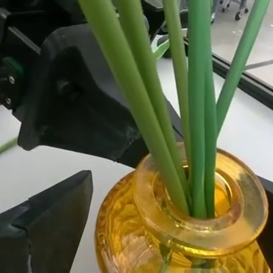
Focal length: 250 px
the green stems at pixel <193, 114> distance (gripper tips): 4.6 cm.
